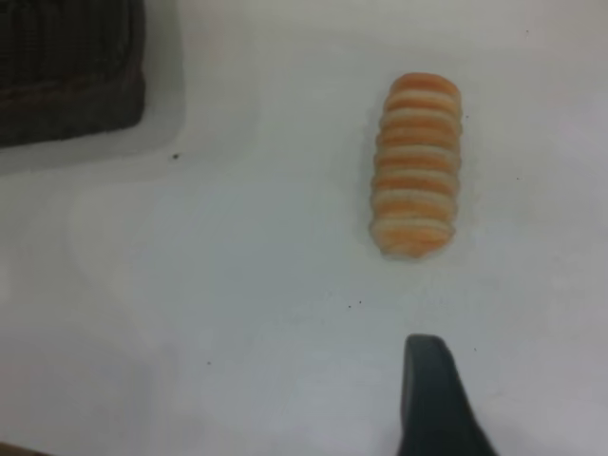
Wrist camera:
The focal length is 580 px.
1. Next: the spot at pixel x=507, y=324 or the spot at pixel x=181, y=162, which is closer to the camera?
the spot at pixel x=507, y=324
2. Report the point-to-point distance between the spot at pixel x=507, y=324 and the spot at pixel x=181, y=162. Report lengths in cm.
28.7 cm
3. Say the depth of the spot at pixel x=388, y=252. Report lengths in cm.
43.6 cm
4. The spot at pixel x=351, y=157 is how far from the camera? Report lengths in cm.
47.4 cm
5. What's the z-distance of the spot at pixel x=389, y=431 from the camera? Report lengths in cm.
40.1 cm
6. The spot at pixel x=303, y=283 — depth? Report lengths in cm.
44.2 cm
